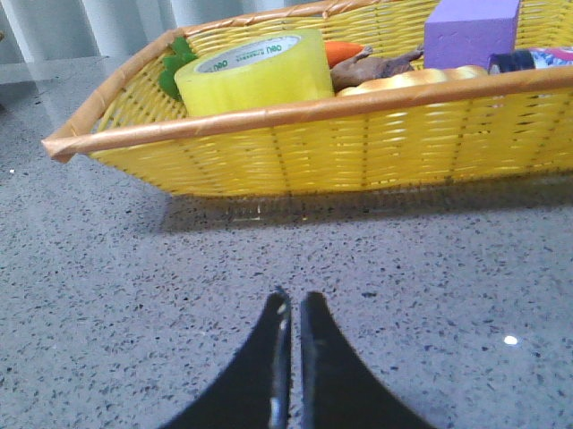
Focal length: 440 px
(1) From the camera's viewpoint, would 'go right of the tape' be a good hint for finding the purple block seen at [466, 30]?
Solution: Yes
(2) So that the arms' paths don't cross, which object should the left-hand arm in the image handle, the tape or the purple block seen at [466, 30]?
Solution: The tape
